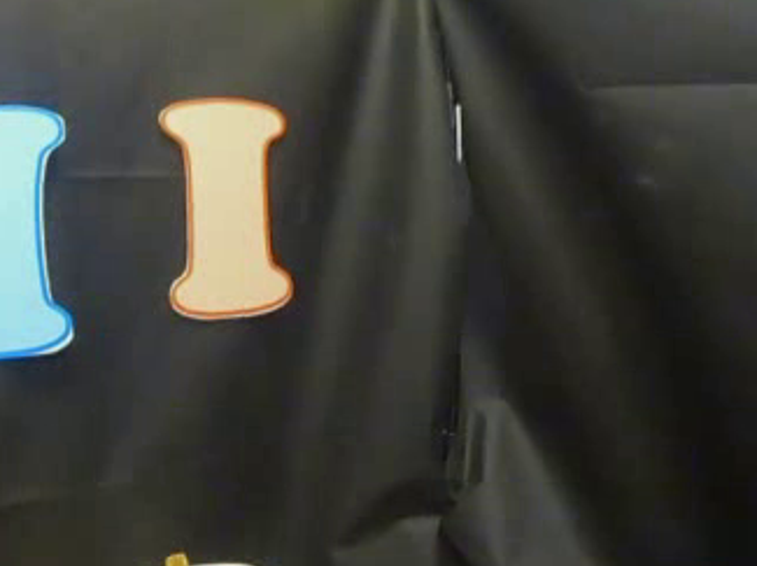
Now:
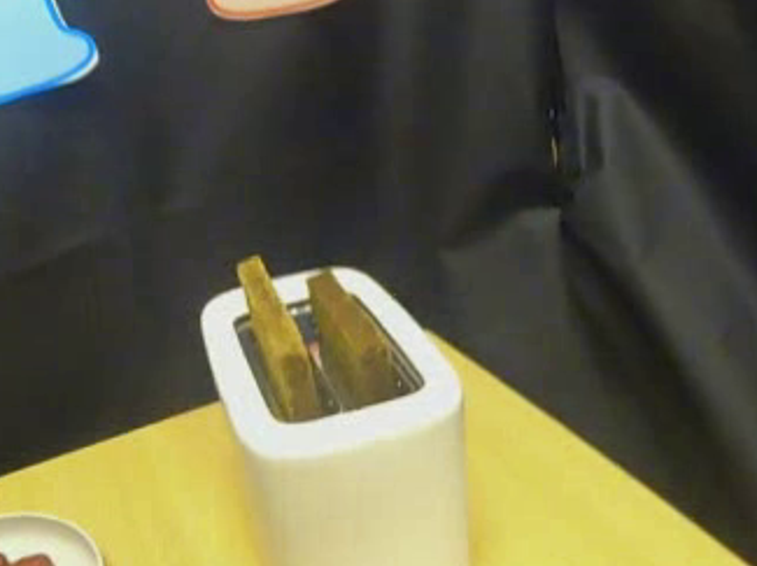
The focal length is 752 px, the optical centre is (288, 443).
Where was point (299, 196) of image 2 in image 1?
[218, 486]
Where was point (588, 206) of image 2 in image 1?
[465, 516]
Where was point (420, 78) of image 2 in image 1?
[335, 385]
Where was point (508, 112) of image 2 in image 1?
[406, 422]
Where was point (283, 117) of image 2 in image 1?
[214, 410]
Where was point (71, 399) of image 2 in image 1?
out of view
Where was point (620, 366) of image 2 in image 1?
out of view
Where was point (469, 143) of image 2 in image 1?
[368, 447]
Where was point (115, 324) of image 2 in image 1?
out of view
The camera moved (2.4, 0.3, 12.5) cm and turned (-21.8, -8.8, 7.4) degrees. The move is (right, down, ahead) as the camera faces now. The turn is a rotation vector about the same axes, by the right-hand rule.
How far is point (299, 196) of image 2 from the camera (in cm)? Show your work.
In image 1: (218, 486)
Lens distortion: too large to triangulate
Depth by eye ~ 77.2 cm
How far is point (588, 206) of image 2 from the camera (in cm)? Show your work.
In image 1: (465, 516)
Lens distortion: too large to triangulate
Depth by eye ~ 77.2 cm
